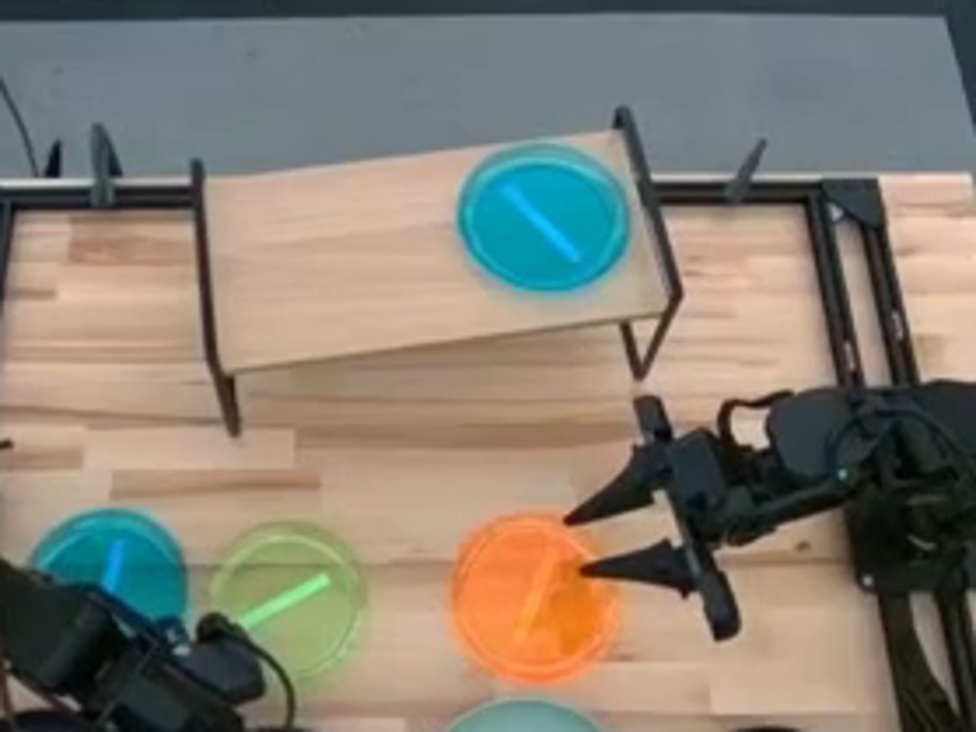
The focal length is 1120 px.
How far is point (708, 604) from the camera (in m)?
0.751
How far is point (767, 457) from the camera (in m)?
0.792
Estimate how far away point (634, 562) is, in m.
0.799
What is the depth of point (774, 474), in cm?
78.3
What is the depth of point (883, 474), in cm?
74.6
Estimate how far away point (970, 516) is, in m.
0.906
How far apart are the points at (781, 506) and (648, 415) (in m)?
0.114
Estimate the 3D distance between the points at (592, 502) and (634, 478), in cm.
3.8
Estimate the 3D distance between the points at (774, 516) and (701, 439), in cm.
9.2
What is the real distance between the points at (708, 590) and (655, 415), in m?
0.138
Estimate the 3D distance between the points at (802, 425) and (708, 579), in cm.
12.5
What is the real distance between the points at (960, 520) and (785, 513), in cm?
22.0
